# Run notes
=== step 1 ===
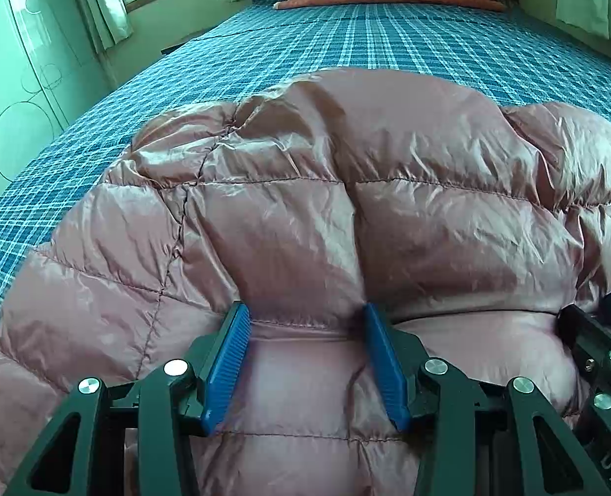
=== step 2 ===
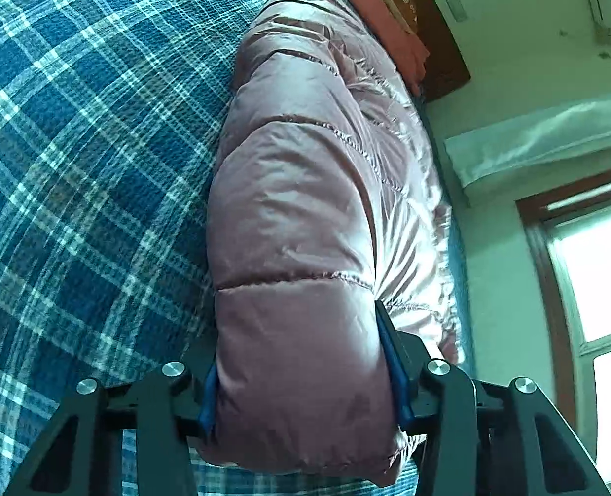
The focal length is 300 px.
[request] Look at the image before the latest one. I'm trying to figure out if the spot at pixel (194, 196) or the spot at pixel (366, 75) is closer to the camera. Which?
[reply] The spot at pixel (194, 196)
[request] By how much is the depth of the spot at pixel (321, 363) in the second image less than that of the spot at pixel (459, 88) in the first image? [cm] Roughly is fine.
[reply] 6 cm
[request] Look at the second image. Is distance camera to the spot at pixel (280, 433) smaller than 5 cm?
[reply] No
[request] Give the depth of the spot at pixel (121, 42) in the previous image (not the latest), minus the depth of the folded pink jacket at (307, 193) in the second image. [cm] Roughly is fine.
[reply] 146 cm
